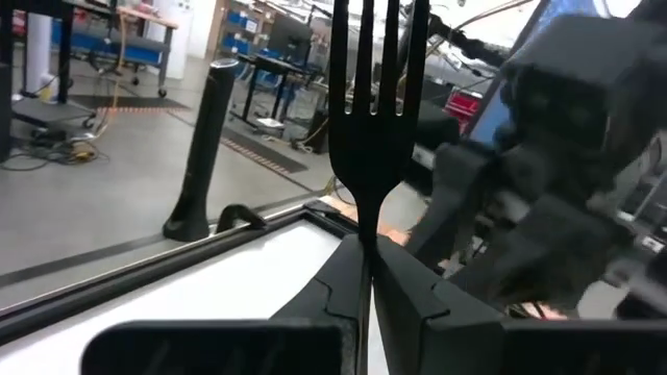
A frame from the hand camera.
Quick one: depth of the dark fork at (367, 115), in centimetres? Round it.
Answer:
Approx. 9 cm
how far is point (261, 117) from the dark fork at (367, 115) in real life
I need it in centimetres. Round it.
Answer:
Approx. 477 cm
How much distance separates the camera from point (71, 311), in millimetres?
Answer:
Approx. 311 mm
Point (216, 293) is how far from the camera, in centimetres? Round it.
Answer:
Approx. 40 cm
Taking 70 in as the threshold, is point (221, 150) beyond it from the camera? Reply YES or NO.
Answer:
YES
